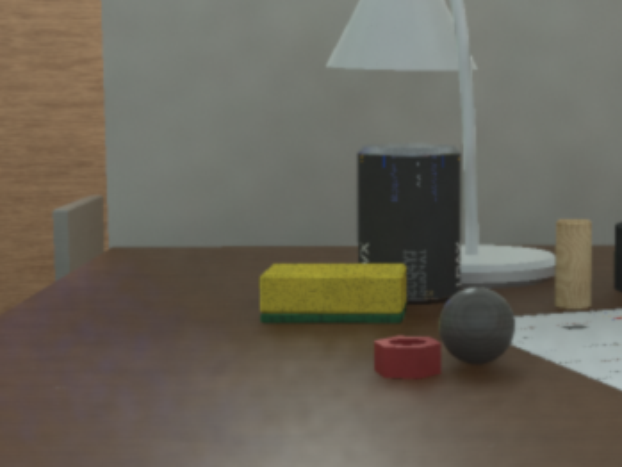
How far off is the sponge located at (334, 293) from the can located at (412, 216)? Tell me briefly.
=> About 3.8 in, straight-line.
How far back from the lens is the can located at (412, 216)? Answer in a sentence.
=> It's roughly 39.9 in from the lens.
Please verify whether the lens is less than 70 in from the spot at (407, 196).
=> yep
